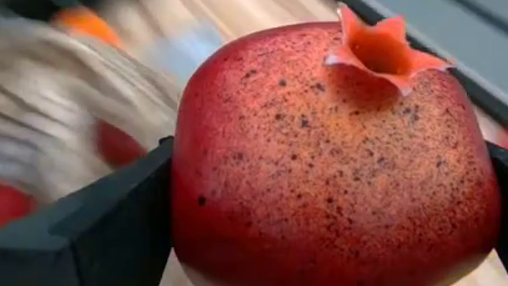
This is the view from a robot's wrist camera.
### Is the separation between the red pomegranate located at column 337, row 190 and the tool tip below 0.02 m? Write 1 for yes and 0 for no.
0

